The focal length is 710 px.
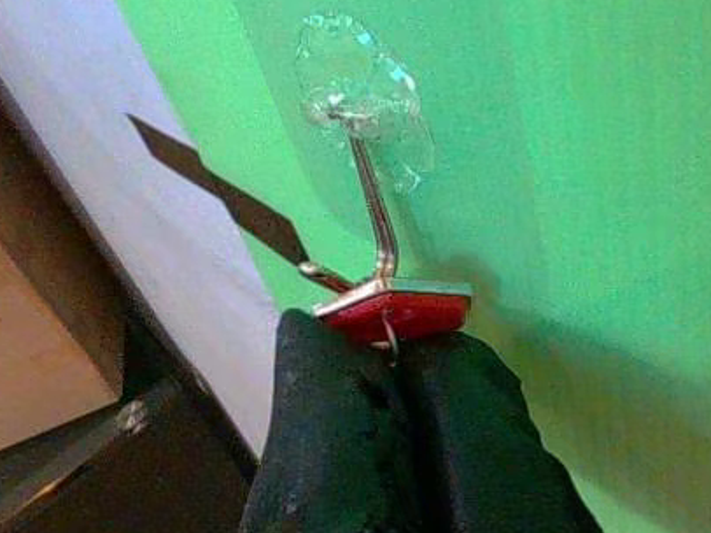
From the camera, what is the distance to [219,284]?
290 mm

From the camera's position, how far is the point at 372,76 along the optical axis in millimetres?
95

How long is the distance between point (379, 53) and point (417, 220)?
0.026 meters

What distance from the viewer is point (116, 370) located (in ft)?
1.860

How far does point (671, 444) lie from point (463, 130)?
48mm

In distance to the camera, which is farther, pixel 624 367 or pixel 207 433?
pixel 207 433

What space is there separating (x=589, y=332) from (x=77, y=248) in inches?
22.00

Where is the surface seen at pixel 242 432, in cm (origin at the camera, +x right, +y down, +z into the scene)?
(-9.4, 13.7, 57.9)

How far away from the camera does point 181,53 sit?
0.153 m

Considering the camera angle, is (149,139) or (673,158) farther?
(149,139)

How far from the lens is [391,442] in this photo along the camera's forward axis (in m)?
0.069

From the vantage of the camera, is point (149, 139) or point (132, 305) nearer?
point (149, 139)

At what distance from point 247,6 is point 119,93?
135 mm

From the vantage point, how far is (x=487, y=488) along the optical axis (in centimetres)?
6.7

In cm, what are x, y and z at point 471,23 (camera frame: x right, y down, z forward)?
(1.2, -2.6, 7.7)

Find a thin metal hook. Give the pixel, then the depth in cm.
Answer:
(377, 209), 10.4 cm

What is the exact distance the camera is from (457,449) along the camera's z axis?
0.235 ft

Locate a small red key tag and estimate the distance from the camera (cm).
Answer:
(394, 307), 9.3 cm

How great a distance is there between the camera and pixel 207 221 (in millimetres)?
239
